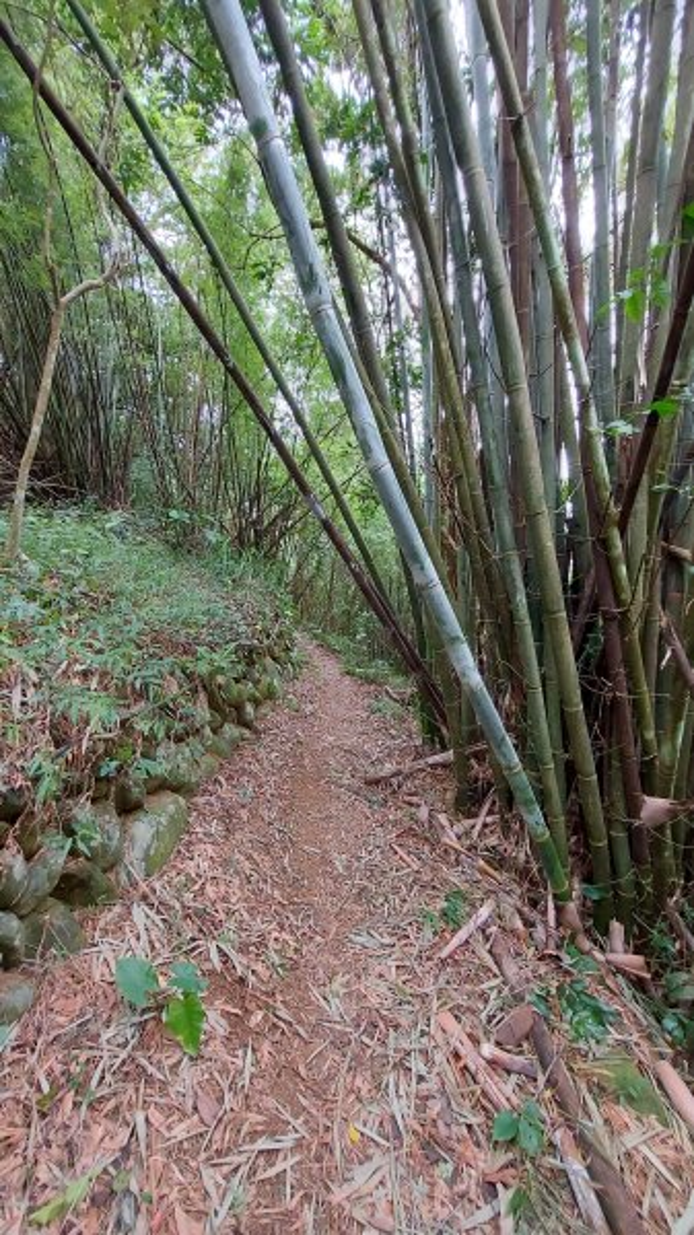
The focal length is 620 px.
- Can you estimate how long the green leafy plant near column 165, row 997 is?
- Approx. 0.31 m.
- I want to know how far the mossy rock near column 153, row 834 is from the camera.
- Approx. 2.27 m.
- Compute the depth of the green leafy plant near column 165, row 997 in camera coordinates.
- Approx. 1.83 m.
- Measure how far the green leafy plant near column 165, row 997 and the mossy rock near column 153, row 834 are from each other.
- Approx. 0.57 m.
